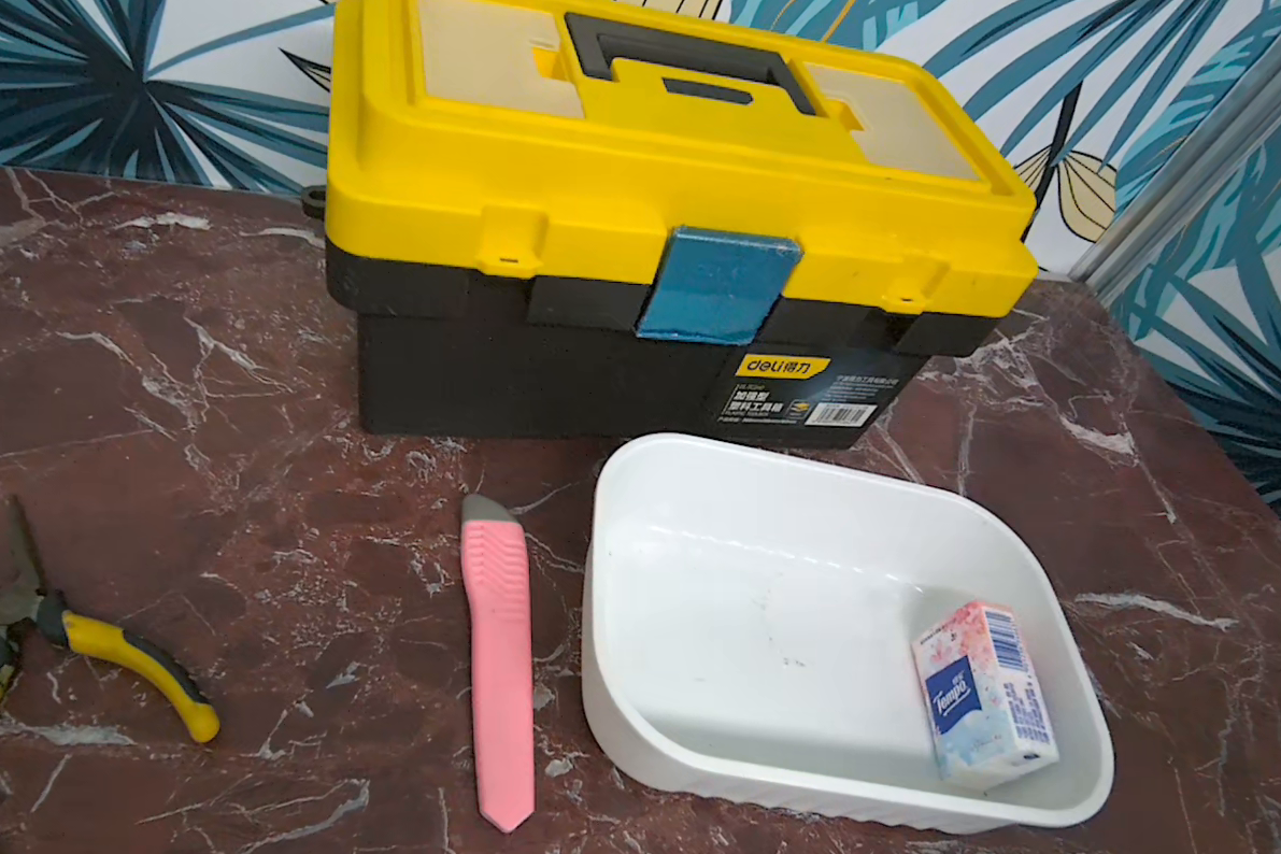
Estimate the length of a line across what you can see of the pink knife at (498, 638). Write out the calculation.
Real size ≈ 15.4 cm
Opposite edges: (491, 499), (508, 831)
Size in pixels = √((508 − 491)² + (831 − 499)²) = 332 px
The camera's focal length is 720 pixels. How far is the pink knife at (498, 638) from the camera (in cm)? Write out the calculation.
Distance = focal length × real size / size in pixels = 720 × 15.4 / 332 = 33.4 cm
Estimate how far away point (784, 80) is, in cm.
38.4
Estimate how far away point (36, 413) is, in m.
0.38
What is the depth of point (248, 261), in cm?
47.6
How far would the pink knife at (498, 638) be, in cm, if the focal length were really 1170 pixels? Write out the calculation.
Distance = focal length × real size / size in pixels = 1170 × 15.4 / 332 = 54.3 cm
